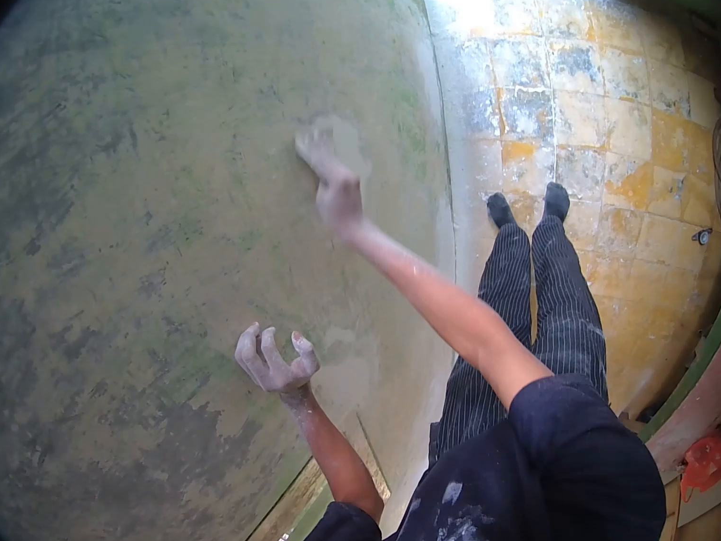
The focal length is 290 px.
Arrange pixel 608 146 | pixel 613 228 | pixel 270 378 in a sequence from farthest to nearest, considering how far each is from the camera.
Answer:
1. pixel 613 228
2. pixel 608 146
3. pixel 270 378

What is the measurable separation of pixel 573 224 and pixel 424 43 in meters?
0.84

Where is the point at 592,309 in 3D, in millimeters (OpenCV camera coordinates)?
(518, 83, 499)

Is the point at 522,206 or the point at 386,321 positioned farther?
the point at 522,206

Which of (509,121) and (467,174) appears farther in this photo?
(467,174)

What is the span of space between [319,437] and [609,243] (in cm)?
117.8

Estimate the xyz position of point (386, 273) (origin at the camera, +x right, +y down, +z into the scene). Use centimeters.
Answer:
(3.5, 0.4, 39.4)

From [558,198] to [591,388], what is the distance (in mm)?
904

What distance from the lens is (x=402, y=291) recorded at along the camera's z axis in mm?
385

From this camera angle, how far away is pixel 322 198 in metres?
0.41

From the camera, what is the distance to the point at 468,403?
0.51m

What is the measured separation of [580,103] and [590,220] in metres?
0.44

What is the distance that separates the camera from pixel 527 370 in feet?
0.82

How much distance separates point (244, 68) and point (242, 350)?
1.141ft

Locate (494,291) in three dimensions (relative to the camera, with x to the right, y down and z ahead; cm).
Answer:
(40.3, 6.1, 81.6)

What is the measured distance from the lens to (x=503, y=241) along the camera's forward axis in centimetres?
98.3

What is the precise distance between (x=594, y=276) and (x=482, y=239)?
0.53 m

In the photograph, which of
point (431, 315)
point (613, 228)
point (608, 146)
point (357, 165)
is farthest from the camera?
point (613, 228)

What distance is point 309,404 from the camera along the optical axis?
1.264 feet

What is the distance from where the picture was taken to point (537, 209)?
37.06 inches

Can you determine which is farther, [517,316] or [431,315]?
[517,316]

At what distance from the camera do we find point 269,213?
367 mm

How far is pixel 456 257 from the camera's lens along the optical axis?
4.094ft
